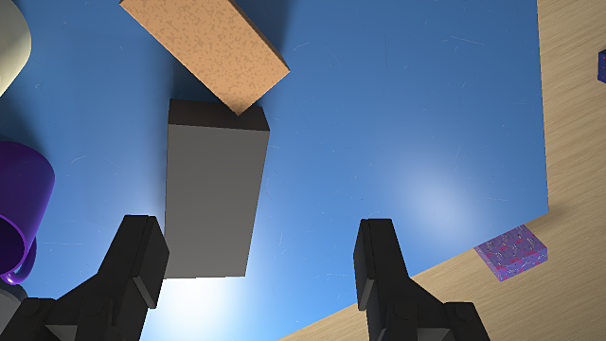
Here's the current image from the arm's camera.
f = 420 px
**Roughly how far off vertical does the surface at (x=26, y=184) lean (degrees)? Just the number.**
1

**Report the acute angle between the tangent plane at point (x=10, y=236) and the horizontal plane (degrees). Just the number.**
89

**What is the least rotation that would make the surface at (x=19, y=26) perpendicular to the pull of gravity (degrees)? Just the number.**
88

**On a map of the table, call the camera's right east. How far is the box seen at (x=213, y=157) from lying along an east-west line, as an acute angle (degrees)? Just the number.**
79

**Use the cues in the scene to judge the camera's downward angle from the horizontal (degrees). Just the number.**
54

